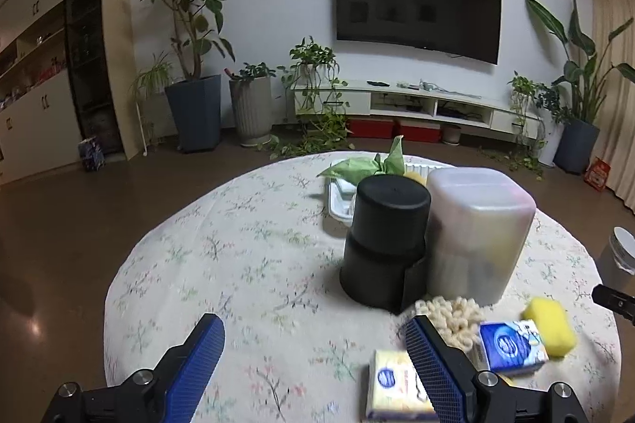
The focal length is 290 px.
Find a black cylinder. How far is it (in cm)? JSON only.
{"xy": [386, 244], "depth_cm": 24.4}
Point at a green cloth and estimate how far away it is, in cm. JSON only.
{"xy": [362, 165], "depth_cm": 41.1}
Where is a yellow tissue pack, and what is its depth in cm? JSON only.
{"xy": [393, 389], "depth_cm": 18.9}
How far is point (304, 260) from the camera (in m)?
0.341
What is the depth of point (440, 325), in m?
0.220
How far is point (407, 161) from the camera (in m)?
0.574
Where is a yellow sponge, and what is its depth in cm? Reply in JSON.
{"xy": [551, 326], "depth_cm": 21.5}
